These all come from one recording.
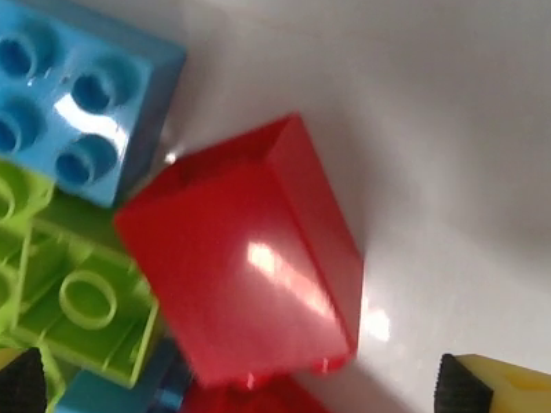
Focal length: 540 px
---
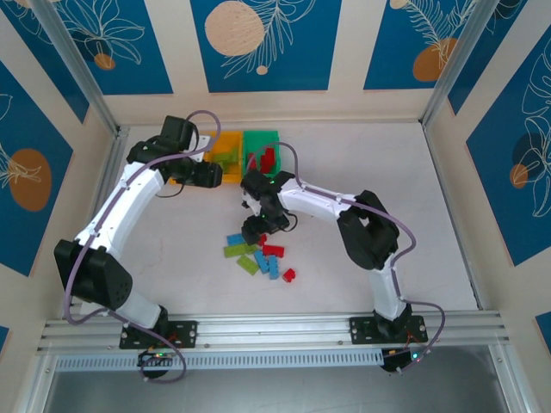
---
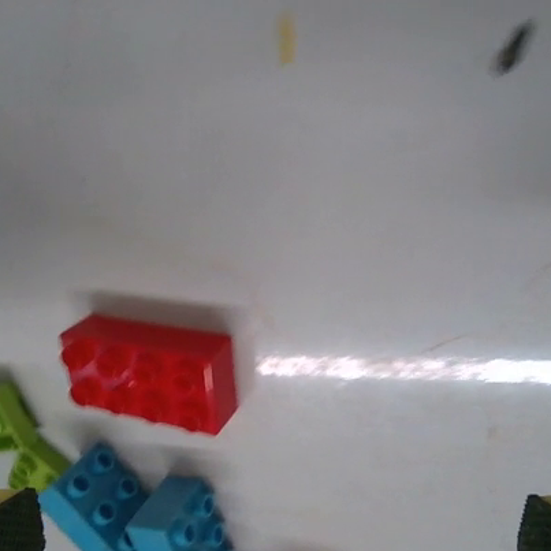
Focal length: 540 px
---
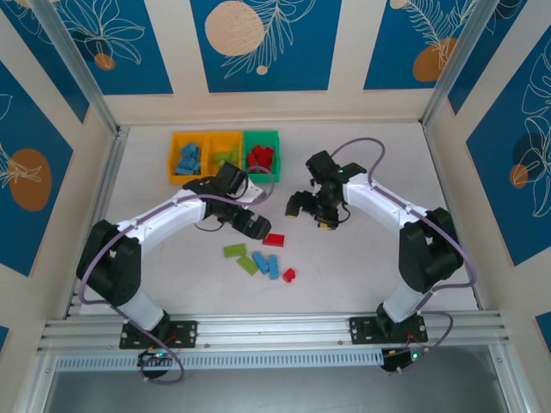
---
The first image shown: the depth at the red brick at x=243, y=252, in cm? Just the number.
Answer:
9.1
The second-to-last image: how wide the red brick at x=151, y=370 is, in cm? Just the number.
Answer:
3.5
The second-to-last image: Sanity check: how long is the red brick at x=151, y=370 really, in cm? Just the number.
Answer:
6.7
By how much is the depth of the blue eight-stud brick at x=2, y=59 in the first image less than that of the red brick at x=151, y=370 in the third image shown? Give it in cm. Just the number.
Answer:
8.9
